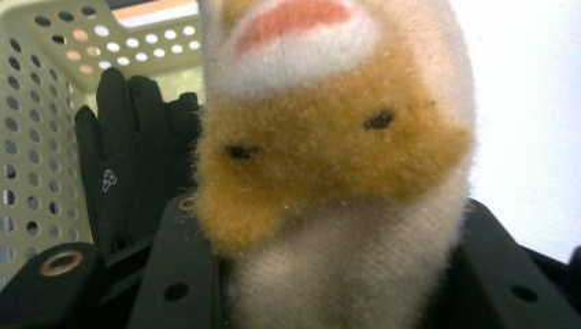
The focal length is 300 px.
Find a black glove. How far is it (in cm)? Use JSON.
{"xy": [136, 141], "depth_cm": 20.7}
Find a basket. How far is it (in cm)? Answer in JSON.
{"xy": [65, 40], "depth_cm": 21.7}
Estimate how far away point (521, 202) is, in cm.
23.3
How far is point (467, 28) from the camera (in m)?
0.293
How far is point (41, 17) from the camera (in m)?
0.200
